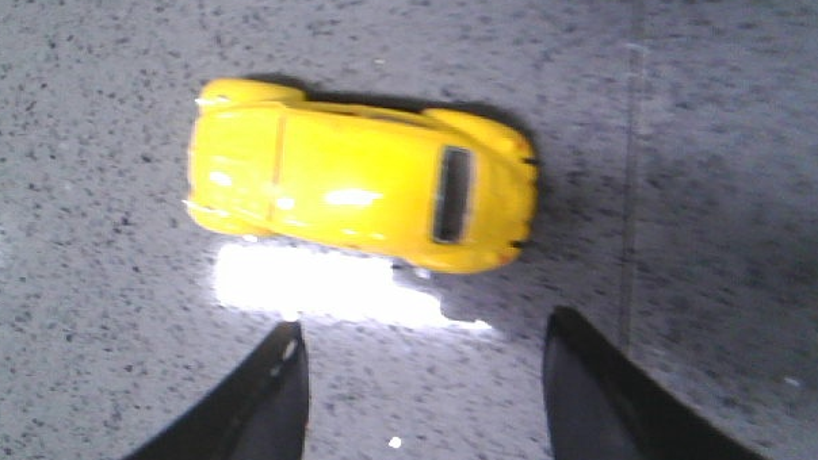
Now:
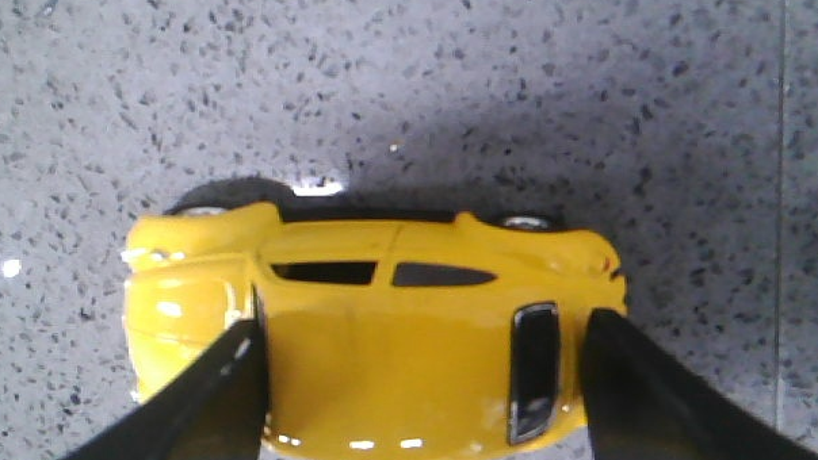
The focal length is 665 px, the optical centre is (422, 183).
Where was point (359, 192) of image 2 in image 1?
[347, 92]
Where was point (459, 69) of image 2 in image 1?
[424, 13]
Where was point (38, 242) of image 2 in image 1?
[125, 102]
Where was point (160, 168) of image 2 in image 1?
[218, 59]
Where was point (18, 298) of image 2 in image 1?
[102, 140]
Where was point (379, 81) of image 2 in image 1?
[372, 16]
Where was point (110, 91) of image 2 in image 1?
[195, 3]
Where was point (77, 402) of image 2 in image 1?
[126, 224]
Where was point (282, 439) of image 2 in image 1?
moved
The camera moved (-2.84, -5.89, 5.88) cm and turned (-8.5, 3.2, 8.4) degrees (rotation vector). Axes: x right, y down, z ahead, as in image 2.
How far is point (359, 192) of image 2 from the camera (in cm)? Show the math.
Match in image 1: (347, 92)
Lens distortion: small
Corrected for the turn = (347, 92) rotated by (8.5, -3.2, -8.4) degrees = (286, 3)
Parallax in y = 3 − 192 = -189 px
Pixels from centre = 3 − 183 = -180 px
Depth = (focal length × move down − pixels from centre × move ahead) / parallax = (665 × (-5.89) − (-180) × 5.88) / (-189) = (-3916.85 − (-1058.4)) / (-189) = -2858.45 / (-189) = 15.1 cm
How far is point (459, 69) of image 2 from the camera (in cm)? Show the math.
Match in image 1: (424, 13)
Lens distortion: small
Corrected for the turn = (424, 13) rotated by (8.5, -3.2, -8.4) degrees = (352, -93)
Parallax in y = -93 − 69 = -162 px
Pixels from centre = -93 − 183 = -276 px
Depth = (focal length × move down − pixels from centre × move ahead) / parallax = (665 × (-5.89) − (-276) × 5.88) / (-162) = (-3916.85 − (-1622.88)) / (-162) = -2293.97 / (-162) = 14.2 cm
